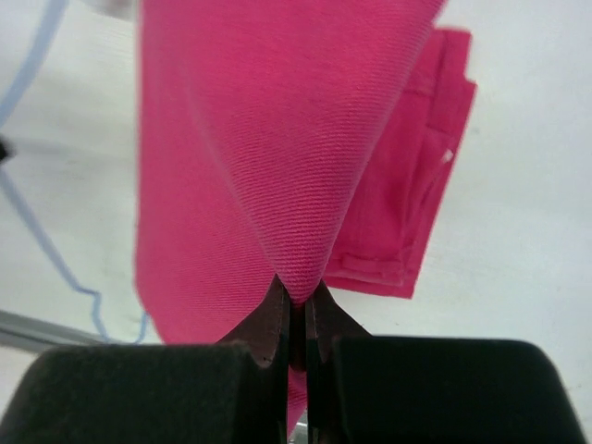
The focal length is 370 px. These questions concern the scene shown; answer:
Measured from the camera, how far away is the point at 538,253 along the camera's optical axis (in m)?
0.333

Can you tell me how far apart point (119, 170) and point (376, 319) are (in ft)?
0.949

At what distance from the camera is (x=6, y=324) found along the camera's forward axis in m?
0.403

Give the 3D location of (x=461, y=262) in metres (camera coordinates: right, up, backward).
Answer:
(0.151, -0.036, -0.341)

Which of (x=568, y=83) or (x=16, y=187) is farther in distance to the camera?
(x=16, y=187)

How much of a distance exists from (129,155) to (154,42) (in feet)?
0.352

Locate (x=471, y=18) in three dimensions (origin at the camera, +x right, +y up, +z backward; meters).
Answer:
(0.137, 0.165, -0.289)

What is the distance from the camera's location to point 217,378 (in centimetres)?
3.2

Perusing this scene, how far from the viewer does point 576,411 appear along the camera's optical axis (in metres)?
0.370

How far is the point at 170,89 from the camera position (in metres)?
0.275

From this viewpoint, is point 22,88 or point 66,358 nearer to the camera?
point 66,358

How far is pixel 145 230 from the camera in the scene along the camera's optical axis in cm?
32.6

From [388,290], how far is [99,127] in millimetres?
313

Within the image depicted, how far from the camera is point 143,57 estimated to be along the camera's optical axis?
305 mm

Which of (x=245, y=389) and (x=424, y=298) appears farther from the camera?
(x=424, y=298)

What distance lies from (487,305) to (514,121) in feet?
0.564

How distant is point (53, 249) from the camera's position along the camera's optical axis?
1.230ft
